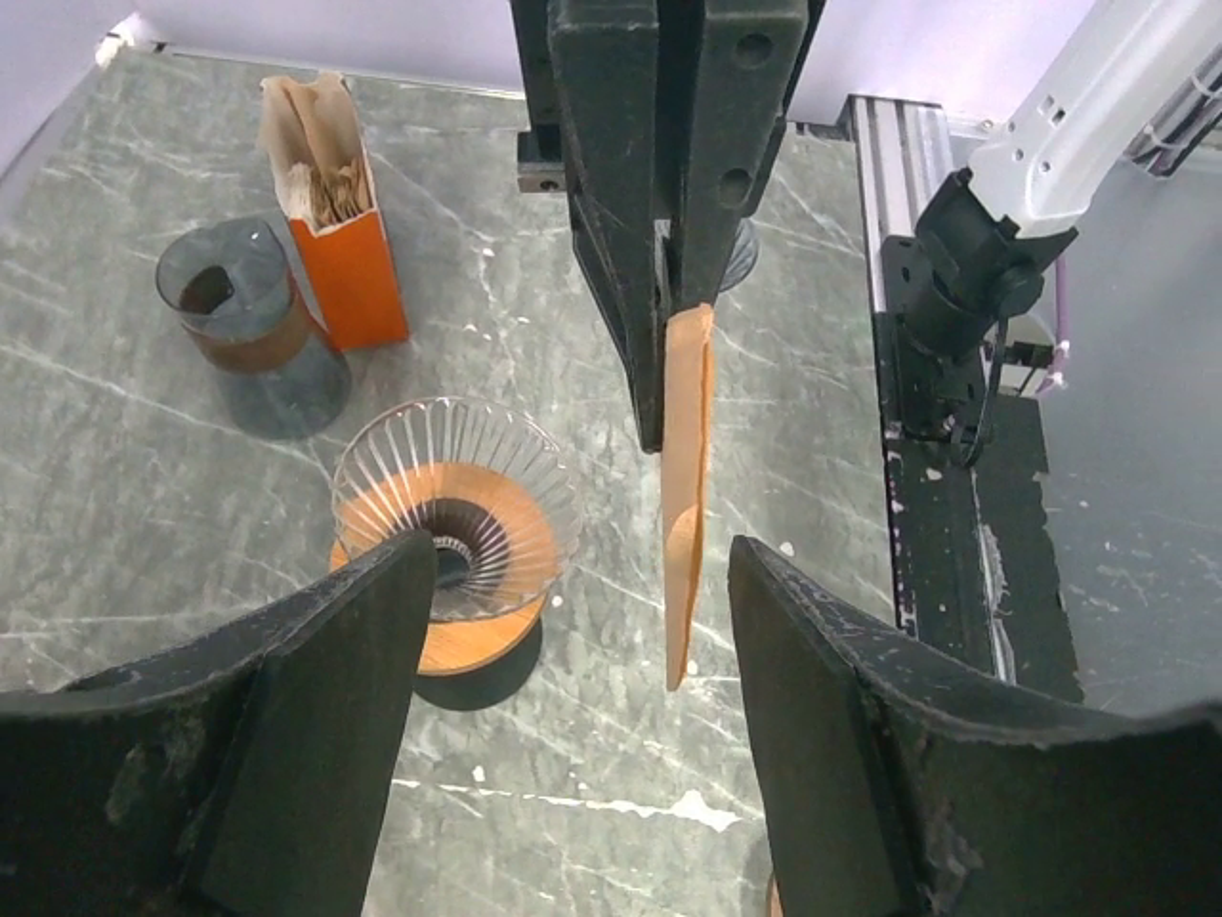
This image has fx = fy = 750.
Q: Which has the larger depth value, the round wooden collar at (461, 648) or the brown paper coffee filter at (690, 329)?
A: the round wooden collar
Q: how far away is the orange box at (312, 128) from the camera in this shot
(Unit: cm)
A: 47.2 centimetres
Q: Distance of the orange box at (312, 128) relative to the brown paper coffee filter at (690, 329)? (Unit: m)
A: 0.389 metres
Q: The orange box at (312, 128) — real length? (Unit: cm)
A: 17.8 centimetres
